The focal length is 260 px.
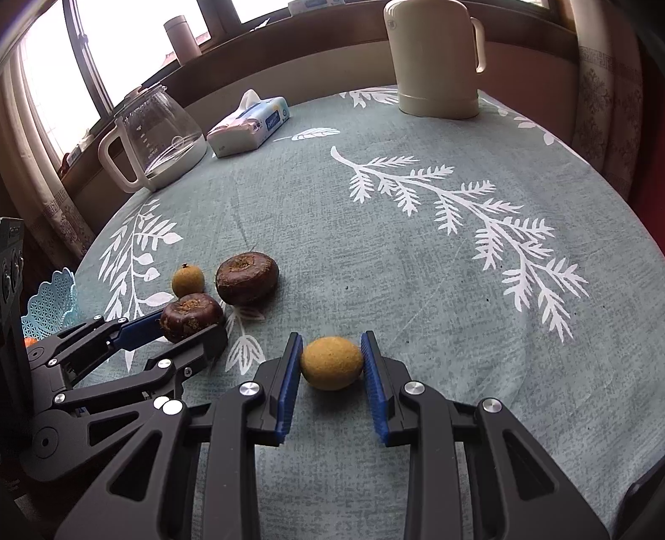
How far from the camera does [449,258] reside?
14.7 centimetres

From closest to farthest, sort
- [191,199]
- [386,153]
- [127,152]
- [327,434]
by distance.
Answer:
[327,434], [386,153], [191,199], [127,152]

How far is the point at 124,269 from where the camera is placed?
0.809 feet

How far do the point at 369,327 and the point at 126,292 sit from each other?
0.259 metres

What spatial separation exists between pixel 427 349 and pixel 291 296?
8.6 centimetres

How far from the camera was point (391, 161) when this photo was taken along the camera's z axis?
0.746 feet

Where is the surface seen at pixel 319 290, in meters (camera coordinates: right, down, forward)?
(-0.008, 0.012, 0.157)

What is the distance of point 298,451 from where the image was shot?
10.0 cm

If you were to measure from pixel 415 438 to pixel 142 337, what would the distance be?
0.553ft

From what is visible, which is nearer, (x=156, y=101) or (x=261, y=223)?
(x=261, y=223)

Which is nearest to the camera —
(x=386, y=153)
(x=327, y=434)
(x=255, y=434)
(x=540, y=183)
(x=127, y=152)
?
(x=255, y=434)

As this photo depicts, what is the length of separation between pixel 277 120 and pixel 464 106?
0.294 m

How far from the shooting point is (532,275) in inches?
4.84

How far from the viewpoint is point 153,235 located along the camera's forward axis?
271 mm

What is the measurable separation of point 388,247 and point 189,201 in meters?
0.262

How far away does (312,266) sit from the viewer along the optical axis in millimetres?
170

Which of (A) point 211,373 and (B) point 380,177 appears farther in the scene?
(B) point 380,177

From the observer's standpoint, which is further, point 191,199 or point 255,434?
point 191,199

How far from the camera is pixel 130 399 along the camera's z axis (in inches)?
3.02

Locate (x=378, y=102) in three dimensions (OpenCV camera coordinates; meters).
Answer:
(0.077, -0.280, 0.363)

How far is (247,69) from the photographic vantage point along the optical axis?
46.6cm

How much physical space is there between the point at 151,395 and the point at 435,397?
114 mm

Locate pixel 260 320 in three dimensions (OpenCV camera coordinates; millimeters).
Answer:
(-45, 31, 154)
